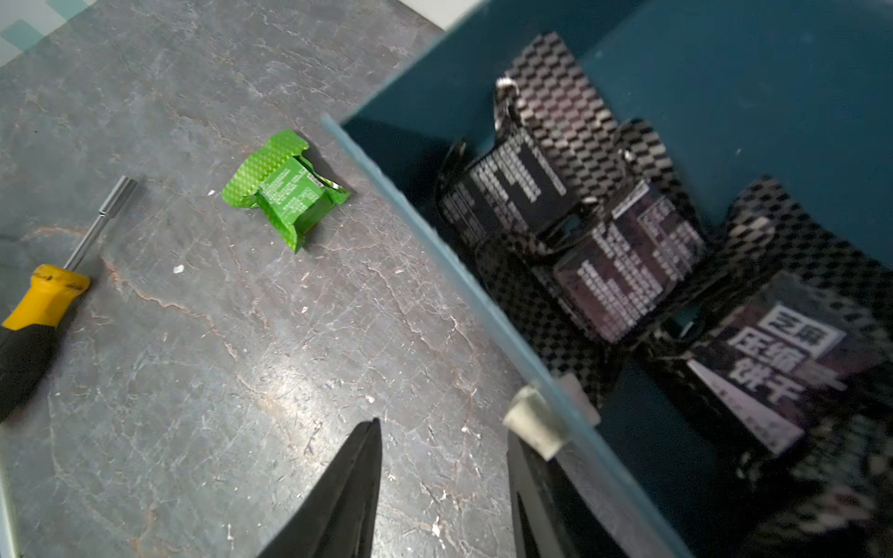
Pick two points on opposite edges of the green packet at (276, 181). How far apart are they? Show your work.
True size ≈ 7.3 cm
Endpoints: (249, 155), (318, 221)
Size in pixels = √((318 − 249)² + (221 − 155)²) = 95 px
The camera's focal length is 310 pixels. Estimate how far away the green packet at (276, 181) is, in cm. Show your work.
Distance from the camera = focal length × true size ÷ size in pixels = 310 × 7.3 ÷ 95 = 23.8 cm
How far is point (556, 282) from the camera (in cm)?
10.7
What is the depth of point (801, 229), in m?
0.10
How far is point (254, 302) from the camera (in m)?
0.22
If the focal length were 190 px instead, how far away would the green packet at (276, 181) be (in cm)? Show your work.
Distance from the camera = focal length × true size ÷ size in pixels = 190 × 7.3 ÷ 95 = 14.6 cm
